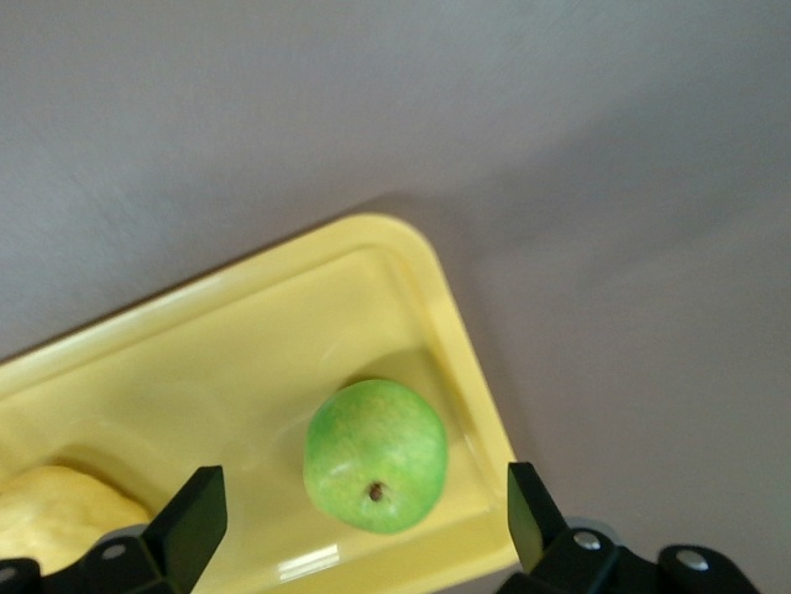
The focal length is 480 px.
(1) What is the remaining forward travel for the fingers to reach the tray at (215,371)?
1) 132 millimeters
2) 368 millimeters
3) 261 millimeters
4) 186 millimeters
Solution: 1) 132 millimeters
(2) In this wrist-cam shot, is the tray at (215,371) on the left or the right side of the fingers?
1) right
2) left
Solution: 2) left
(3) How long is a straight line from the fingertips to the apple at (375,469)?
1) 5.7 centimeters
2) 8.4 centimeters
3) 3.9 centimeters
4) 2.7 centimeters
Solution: 2) 8.4 centimeters
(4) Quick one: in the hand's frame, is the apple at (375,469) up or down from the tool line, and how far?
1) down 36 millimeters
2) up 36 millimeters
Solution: 1) down 36 millimeters
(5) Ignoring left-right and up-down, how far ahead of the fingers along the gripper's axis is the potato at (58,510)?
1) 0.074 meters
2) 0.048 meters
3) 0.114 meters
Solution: 3) 0.114 meters
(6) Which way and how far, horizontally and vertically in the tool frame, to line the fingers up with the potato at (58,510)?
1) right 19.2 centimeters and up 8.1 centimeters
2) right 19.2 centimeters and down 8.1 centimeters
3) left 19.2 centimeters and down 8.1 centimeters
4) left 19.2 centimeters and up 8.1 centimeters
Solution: 3) left 19.2 centimeters and down 8.1 centimeters
